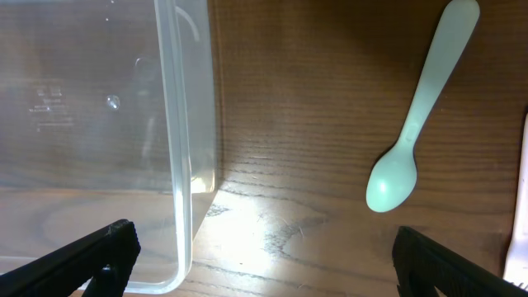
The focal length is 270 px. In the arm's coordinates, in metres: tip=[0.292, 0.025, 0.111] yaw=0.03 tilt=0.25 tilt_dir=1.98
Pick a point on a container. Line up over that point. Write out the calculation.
Container: at (107, 98)
Spot straight below the gripper: (276, 160)
Error right in the image ≈ -0.141 m
Error up in the image ≈ 0.049 m
Image right, in the arm's axes = (cos(yaw), sin(yaw)) = (cos(0.03), sin(0.03)) = (1.000, 0.030)
Image up, in the arm's axes = (-sin(yaw), cos(yaw)) = (-0.030, 1.000)
Move = error right × image right + error up × image up = -0.141 × (1.000, 0.030) + 0.049 × (-0.030, 1.000) = (-0.142, 0.045) m
Goal = tip + move = (0.292, 0.025) + (-0.142, 0.045) = (0.150, 0.070) m
Distance to move = √((-0.142)² + 0.045²) = 0.149 m
Lined up to begin with (within 0.02 m)? 0.149 ≥ 0.02, so no
